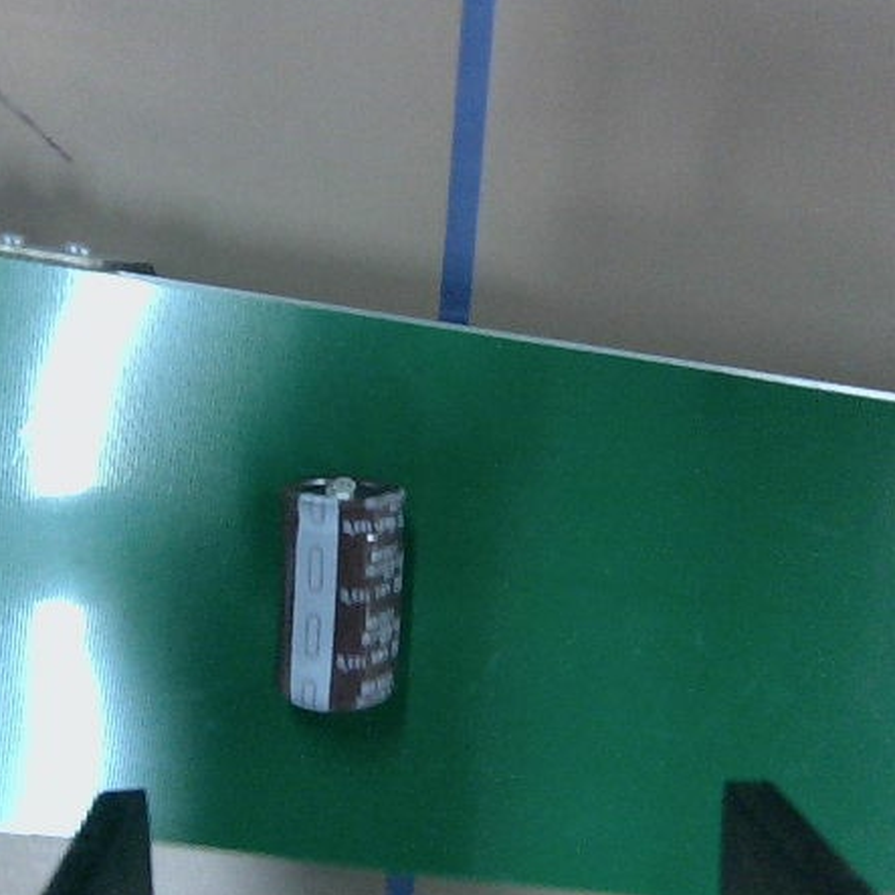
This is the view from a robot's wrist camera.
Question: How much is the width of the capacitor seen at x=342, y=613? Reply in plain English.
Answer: The capacitor seen at x=342, y=613 measures 0.029m across.

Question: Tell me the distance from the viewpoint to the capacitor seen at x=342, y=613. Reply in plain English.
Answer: Along the camera's viewing axis, the capacitor seen at x=342, y=613 is 0.227m out.

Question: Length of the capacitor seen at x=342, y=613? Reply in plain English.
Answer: Taking its longest dimension, the capacitor seen at x=342, y=613 measures about 0.058m.

